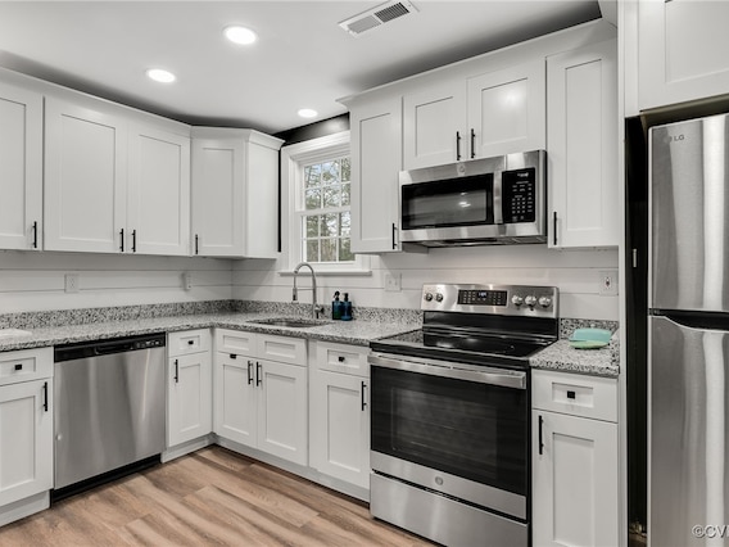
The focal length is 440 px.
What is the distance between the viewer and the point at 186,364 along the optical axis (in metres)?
3.02

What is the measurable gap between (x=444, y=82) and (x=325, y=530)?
7.86ft

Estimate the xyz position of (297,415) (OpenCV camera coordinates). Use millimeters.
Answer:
(-408, 859, 2681)

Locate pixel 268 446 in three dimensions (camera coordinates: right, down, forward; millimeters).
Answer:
(-611, 1103, 2826)

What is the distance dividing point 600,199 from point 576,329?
664mm

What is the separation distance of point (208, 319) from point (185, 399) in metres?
0.62

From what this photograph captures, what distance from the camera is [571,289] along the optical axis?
7.65ft

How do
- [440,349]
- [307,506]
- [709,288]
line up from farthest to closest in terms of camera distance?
[307,506] → [440,349] → [709,288]

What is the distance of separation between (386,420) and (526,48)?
195 cm

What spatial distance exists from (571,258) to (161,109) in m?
2.98

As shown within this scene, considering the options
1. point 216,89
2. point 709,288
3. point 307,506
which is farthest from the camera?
point 216,89

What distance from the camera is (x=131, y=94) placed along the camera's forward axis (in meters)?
2.96

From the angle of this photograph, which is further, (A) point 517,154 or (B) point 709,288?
(A) point 517,154

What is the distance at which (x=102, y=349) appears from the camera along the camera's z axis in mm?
2581

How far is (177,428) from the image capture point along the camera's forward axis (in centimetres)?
297

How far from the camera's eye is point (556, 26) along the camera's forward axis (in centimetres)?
221

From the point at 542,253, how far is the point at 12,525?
3.08 meters

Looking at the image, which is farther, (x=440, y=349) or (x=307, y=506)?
(x=307, y=506)

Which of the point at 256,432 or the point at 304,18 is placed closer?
the point at 304,18

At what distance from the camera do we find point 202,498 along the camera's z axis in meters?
2.47

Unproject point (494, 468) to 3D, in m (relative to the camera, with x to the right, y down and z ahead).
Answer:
(0.56, 0.84, 1.91)

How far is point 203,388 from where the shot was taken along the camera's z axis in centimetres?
312

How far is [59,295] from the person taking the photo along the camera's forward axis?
295 cm
